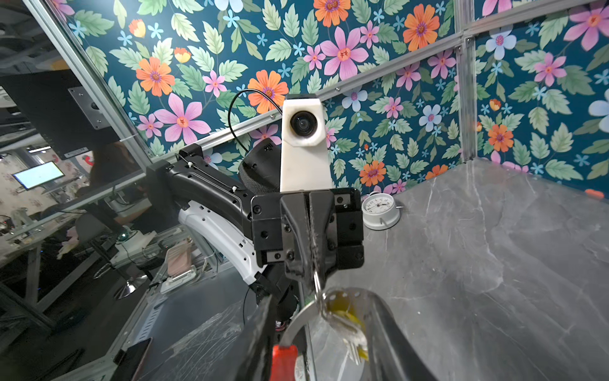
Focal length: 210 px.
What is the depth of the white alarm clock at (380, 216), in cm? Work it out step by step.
True size ~ 11.5 cm
Edge pixels: (380, 193), (380, 230)
Size in pixels = 230 - 193 = 37 px
Depth = focal length * true size / size in pixels = 210 * 11.5 / 37 = 65.3 cm
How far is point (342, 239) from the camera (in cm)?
20.1
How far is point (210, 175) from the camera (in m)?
0.36
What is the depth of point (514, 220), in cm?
51.5
